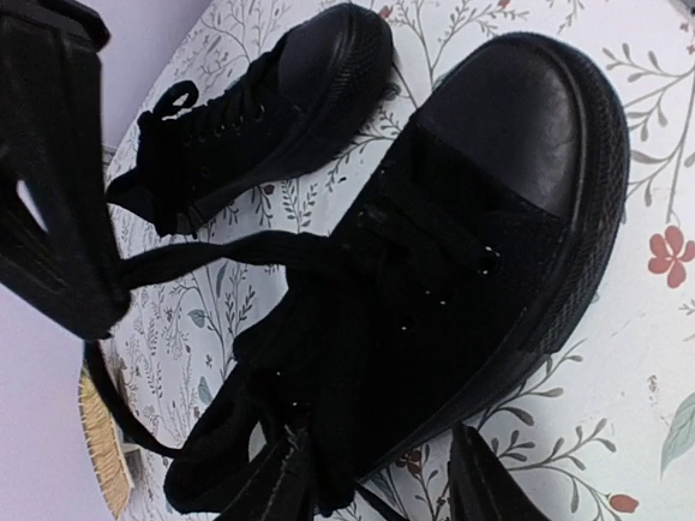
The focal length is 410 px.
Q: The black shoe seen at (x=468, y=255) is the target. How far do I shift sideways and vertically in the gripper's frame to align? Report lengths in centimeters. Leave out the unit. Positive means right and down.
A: (2.4, -3.4)
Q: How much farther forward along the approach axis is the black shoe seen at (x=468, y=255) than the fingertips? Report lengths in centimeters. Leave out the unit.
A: 3.8
